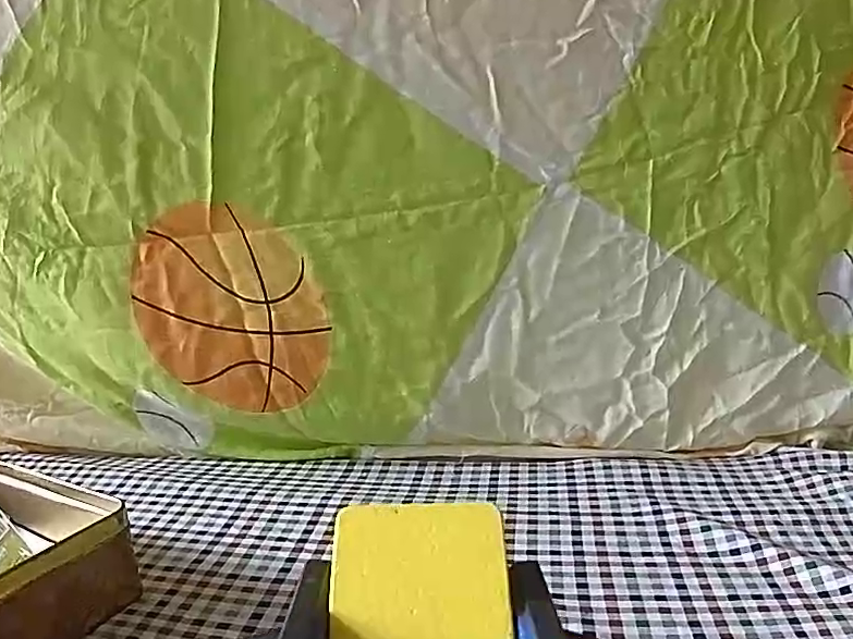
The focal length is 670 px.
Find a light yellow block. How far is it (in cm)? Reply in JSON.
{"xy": [417, 585], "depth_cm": 10.6}
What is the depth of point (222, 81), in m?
0.425
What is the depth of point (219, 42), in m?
0.417
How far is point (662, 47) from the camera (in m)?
0.413
